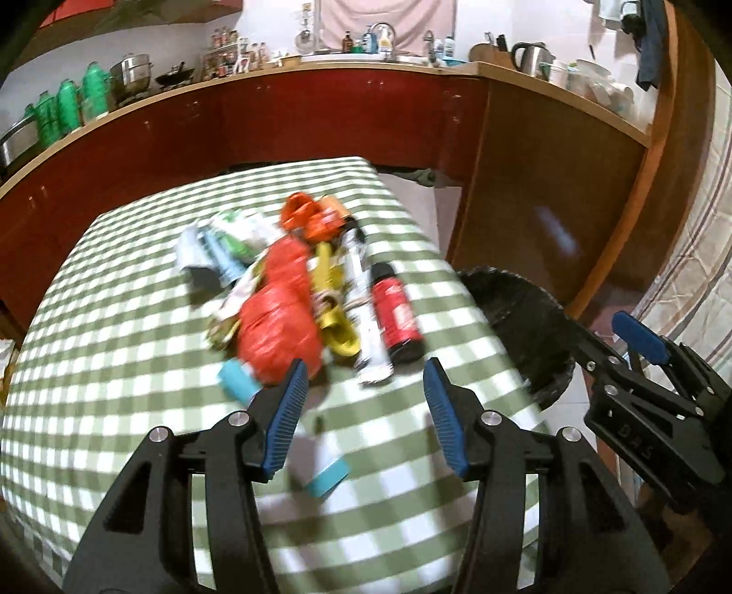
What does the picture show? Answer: A black gripper with blue pads reaches toward a pile of colourful wrappers and other small items on a table with a green and white checkered cloth.
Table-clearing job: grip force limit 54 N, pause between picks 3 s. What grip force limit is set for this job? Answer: The grip force limit is 54 N.
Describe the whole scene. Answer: A table with a green and white checkered cloth holds a heap of wrappers and small items, with black gripper jaws in the foreground and another black robotic part on the right. Behind it is a curved kitchen counter with dark red cabinets, carrying green bottles, pots, a kettle and a sink tap. A black-lined bin stands on the floor to the right of the table.
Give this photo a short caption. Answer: Gripper over a cluttered checkered tablecloth
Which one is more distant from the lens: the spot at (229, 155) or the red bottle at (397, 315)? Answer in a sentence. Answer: Of the spot at (229, 155) and the red bottle at (397, 315), the one with the larger depth is the spot at (229, 155).
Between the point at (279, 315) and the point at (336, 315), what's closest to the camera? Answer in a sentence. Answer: The point at (279, 315) and the point at (336, 315) differ in depth, and the closer of them is the point at (279, 315).
